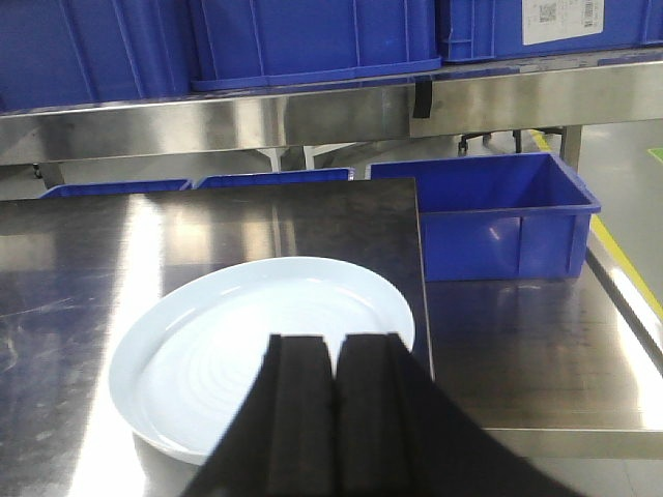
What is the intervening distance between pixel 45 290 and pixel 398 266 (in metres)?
0.297

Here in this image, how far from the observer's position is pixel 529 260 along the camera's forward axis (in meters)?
1.128

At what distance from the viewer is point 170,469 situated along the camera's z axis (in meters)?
0.261

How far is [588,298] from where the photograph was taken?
3.486 feet

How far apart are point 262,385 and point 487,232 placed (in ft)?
3.496

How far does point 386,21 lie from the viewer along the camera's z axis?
0.719 m

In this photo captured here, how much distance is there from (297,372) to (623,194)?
94.62 inches

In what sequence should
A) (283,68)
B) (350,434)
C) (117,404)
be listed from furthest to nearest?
1. (283,68)
2. (117,404)
3. (350,434)

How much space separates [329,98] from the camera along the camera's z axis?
1.865 ft

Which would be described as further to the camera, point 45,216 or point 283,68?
point 283,68

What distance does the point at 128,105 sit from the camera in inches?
23.88

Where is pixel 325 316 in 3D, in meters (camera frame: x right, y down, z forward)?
(-0.006, 0.057, 0.353)

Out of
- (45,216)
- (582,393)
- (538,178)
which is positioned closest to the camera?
(45,216)

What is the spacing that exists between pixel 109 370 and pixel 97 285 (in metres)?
0.153

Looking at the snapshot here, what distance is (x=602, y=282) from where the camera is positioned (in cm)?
111.7

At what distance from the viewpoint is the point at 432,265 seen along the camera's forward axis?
115.8 cm

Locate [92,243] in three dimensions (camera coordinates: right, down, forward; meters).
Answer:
(-0.241, 0.010, 0.516)

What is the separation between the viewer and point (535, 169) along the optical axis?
4.288 ft

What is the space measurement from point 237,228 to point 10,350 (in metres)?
0.218

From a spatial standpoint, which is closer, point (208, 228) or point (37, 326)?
point (37, 326)

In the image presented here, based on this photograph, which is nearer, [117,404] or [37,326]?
[117,404]

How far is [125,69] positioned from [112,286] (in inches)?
14.17

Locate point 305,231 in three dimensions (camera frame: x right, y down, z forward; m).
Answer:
(-0.028, -0.002, 0.494)
